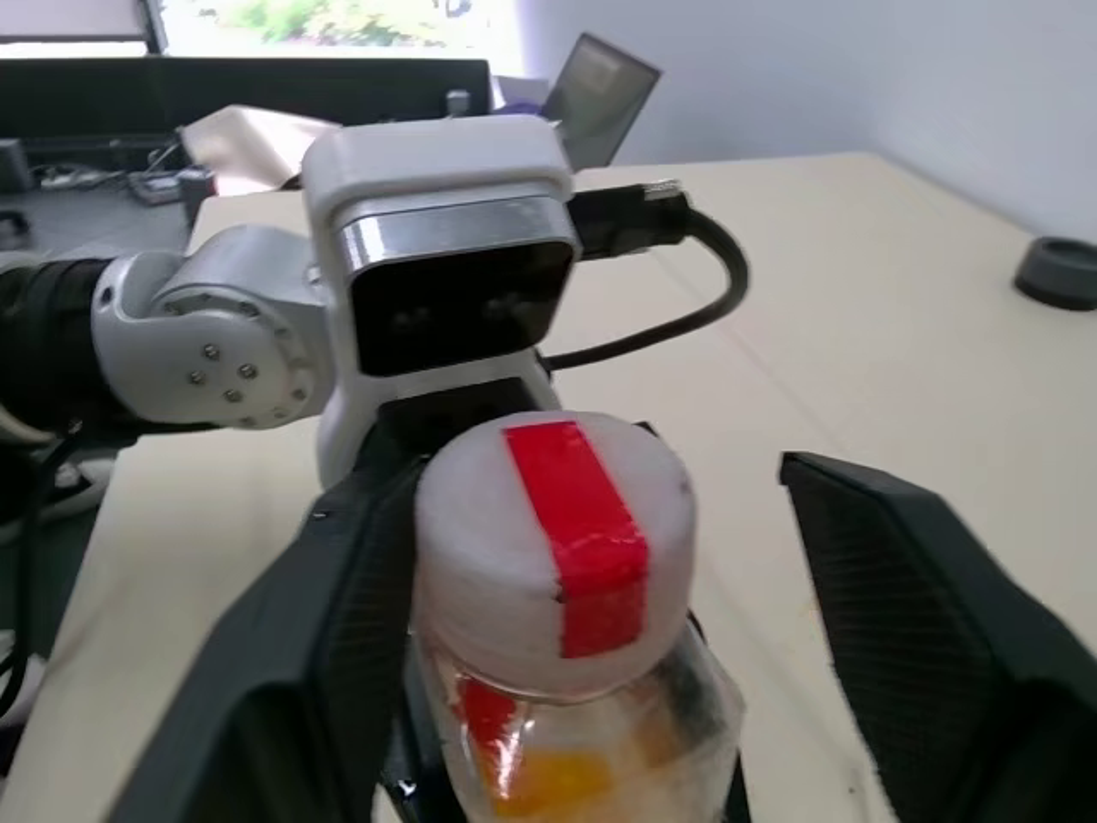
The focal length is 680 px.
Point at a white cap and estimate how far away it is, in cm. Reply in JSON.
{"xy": [557, 515], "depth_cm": 8.8}
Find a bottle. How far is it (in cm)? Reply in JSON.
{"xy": [585, 707], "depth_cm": 9.3}
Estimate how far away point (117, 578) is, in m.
0.297
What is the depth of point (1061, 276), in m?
0.525
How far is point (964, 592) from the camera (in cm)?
6.6
